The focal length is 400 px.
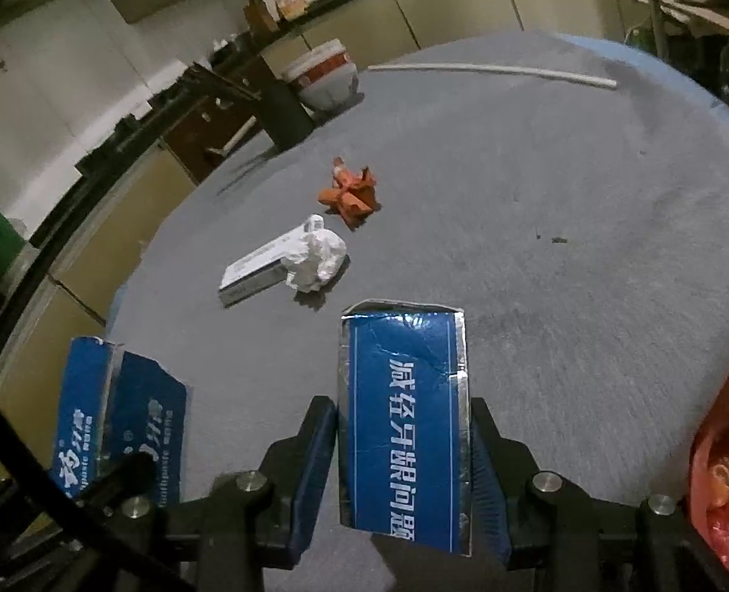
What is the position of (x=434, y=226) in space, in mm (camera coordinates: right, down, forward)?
(55, -55, 306)

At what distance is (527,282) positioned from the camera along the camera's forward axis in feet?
0.747

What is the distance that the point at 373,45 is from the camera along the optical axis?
139.7cm

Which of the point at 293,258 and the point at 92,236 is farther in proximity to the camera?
the point at 92,236

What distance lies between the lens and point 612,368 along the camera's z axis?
168 millimetres

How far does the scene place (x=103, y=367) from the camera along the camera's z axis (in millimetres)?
150

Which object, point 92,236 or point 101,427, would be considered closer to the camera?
point 101,427

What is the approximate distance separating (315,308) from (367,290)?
4.6 centimetres

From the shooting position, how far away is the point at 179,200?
2.796ft

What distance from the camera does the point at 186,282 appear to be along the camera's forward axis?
470 mm

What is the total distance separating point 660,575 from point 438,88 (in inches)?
22.60

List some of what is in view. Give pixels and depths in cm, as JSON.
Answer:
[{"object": "orange wrapper", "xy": [352, 194], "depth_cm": 35.9}, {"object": "crumpled white paper", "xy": [316, 262], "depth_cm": 31.4}, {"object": "white rod", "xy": [491, 69], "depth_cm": 46.3}, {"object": "flat white box", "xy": [252, 271], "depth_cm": 36.6}]

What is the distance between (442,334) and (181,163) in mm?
950

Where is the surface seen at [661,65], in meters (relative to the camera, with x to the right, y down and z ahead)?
(0.341, -0.277, 0.304)

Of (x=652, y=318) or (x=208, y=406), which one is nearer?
(x=652, y=318)

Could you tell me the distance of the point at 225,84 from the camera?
55.8cm

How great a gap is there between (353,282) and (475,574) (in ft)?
0.733

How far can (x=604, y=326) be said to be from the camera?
0.602 ft
